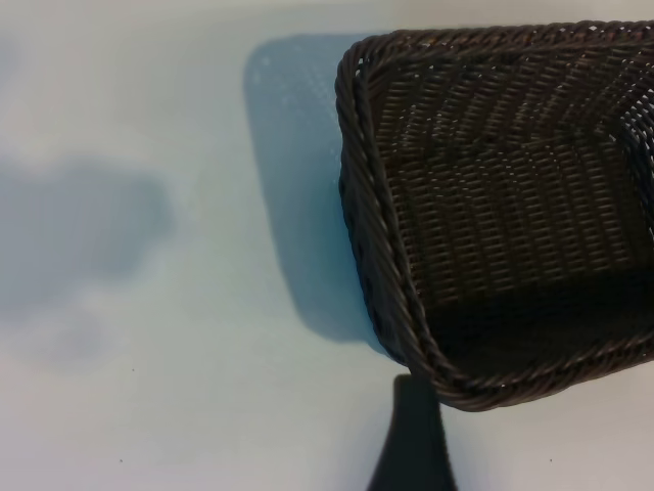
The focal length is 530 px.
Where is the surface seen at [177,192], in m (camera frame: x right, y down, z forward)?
(-0.104, -0.026, 0.354)

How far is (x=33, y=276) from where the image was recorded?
0.32 meters

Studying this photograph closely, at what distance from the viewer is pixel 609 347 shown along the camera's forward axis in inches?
11.22

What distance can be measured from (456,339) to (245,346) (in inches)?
5.70

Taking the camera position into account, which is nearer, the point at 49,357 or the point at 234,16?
the point at 49,357

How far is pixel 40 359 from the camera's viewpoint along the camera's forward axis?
12.25 inches

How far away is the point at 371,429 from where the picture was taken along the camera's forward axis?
36.3 cm

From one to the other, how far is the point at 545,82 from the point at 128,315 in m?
0.32

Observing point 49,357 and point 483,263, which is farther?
point 483,263

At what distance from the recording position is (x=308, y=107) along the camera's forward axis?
0.40 m

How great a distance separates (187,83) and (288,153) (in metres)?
0.09

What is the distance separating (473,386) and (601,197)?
24.7 centimetres

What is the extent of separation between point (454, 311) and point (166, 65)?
26.4cm

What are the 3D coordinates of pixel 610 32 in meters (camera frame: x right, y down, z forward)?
(0.181, -0.131, 0.348)

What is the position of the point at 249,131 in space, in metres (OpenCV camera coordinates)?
(-0.060, -0.072, 0.378)

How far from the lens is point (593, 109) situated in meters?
0.42

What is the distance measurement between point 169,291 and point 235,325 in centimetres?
4.8

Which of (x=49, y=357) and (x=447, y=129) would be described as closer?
(x=49, y=357)

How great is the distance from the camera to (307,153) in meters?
0.39

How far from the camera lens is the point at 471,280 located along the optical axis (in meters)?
0.39

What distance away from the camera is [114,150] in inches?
13.60
